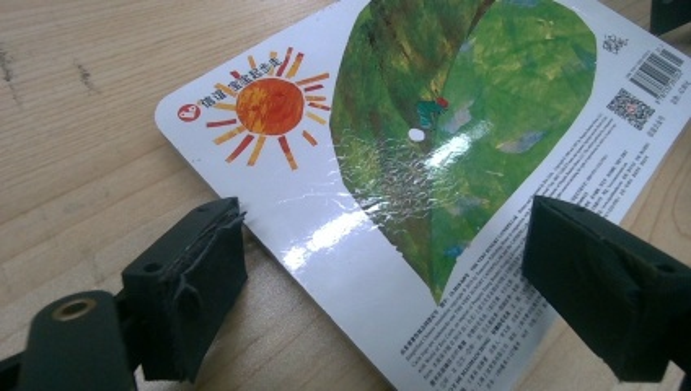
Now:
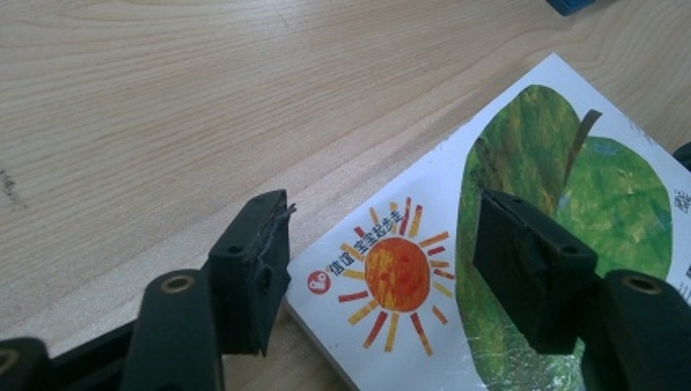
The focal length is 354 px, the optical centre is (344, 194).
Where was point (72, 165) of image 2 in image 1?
[137, 60]
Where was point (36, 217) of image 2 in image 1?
[109, 99]
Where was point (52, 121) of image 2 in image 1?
[119, 27]
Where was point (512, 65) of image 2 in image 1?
out of view
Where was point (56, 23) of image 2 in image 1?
out of view
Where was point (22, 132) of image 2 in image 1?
[94, 36]
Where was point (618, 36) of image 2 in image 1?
out of view
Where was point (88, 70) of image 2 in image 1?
out of view
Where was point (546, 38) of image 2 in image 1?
out of view
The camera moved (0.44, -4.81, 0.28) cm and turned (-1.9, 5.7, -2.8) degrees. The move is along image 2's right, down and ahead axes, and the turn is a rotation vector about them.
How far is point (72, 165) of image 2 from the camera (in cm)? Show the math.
Same point in image 1: (137, 60)
Lens distortion: small
With the camera's turn undone = (137, 60) rotated by (1.9, -5.7, 2.8) degrees = (91, 25)
Disparity in y = 25 - 165 = -140 px
Pixels from centre = 25 - 194 = -169 px
Depth = (focal length * move down - pixels from centre * move ahead) / disparity = (354 * (-4.81) - (-169) * 0.28) / (-140) = (-1702.74 - (-47.32)) / (-140) = -1655.42 / (-140) = 11.8 cm
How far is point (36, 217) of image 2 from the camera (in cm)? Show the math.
Same point in image 1: (109, 99)
Lens distortion: small
With the camera's turn undone = (109, 99) rotated by (1.9, -5.7, 2.8) degrees = (57, 65)
Disparity in y = 65 - 217 = -152 px
Pixels from centre = 65 - 194 = -129 px
Depth = (focal length * move down - pixels from centre * move ahead) / disparity = (354 * (-4.81) - (-129) * 0.28) / (-152) = (-1702.74 - (-36.12)) / (-152) = -1666.62 / (-152) = 11.0 cm
